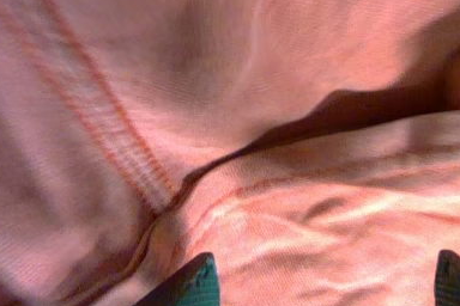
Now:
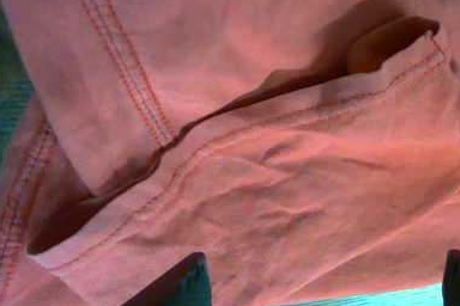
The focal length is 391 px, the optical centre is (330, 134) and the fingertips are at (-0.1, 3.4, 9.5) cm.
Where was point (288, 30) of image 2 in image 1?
[367, 31]
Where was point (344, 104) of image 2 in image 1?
[449, 154]
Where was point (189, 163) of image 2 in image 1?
[197, 229]
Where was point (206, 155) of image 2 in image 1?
[222, 214]
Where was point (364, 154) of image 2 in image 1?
[448, 207]
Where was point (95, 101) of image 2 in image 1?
[29, 161]
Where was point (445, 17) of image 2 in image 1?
out of view
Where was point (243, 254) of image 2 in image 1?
out of view
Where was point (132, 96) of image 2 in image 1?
[100, 144]
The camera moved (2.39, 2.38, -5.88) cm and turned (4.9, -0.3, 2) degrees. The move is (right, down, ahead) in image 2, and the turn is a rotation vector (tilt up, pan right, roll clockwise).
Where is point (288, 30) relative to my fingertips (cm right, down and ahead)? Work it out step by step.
In image 1: (367, 31)
Lens distortion: small
Corrected for the turn = (367, 31) rotated by (-4.9, 0.3, -2) degrees = (365, 65)
Disparity in x = 365 - 288 = 77 px
Pixels from centre = 365 - 330 = 35 px
Depth = (focal length * move right - pixels from centre * move ahead) / disparity = (391 * 2.39 - 35 * (-5.88)) / 77 = (934.49 - (-205.8)) / 77 = 1140.29 / 77 = 14.8 cm
Right of the camera = (x - centre x) * depth / focal length = (288 - 330) * 14.8 / 391 = -1.6 cm
Down from the camera = (y - centre y) * depth / focal length = (30 - 134) * 14.8 / 391 = -3.9 cm
From the fingertips = (right, down, depth) - fingertips = (-1.6, -3.9, 14.8) - (-0.1, 3.4, 9.5) = (-1.5, -7.3, 5.3) cm
Between the fingers? no
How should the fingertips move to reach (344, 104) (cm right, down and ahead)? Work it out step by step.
In image 1: (449, 154)
Lens distortion: small
Corrected for the turn = (449, 154) rotated by (-4.9, 0.3, -2) degrees = (453, 184)
Disparity in x = 453 - 344 = 109 px
Pixels from centre = 453 - 330 = 123 px
Depth = (focal length * move right - pixels from centre * move ahead) / disparity = (391 * 2.39 - 123 * (-5.88)) / 109 = (934.49 - (-723.24)) / 109 = 1657.73 / 109 = 15.2 cm
Right of the camera = (x - centre x) * depth / focal length = (344 - 330) * 15.2 / 391 = 0.5 cm
Down from the camera = (y - centre y) * depth / focal length = (104 - 134) * 15.2 / 391 = -1.2 cm
From the fingertips = (right, down, depth) - fingertips = (0.5, -1.2, 15.2) - (-0.1, 3.4, 9.5) = (0.6, -4.6, 5.7) cm
Between the fingers? no
